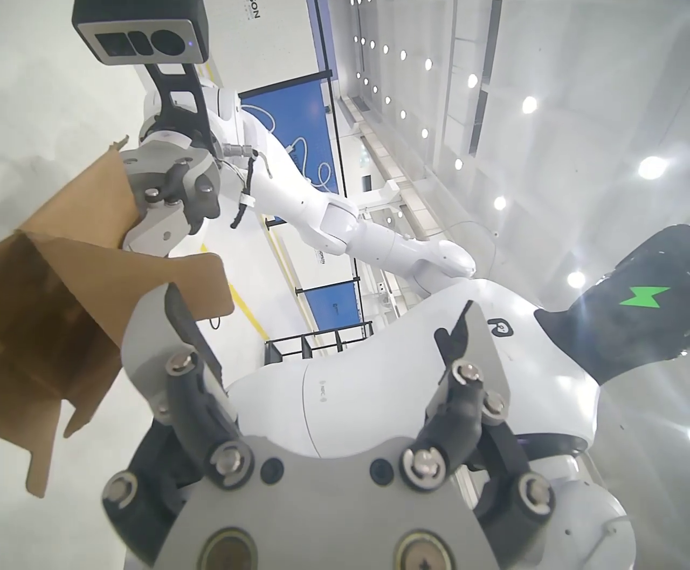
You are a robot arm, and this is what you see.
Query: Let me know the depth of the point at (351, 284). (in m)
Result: Around 4.329 m.
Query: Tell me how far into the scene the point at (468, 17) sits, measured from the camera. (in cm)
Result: Around 374.1 cm.
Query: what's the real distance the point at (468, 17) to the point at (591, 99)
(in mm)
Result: Around 2450 mm.
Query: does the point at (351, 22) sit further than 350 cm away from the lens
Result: Yes.
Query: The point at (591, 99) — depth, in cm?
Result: Around 280.4 cm.
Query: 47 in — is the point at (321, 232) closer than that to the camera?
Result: Yes.
